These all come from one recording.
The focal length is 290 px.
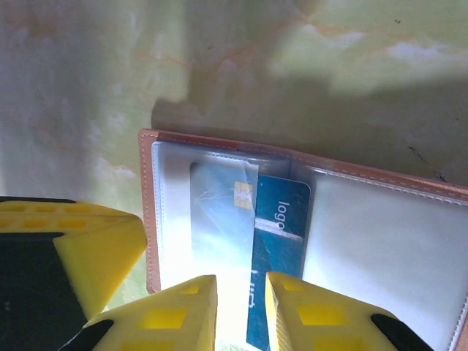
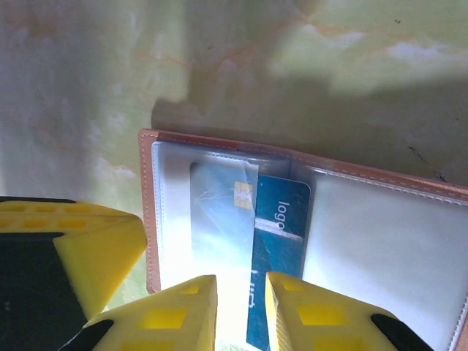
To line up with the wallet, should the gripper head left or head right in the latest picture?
right
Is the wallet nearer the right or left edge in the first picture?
right
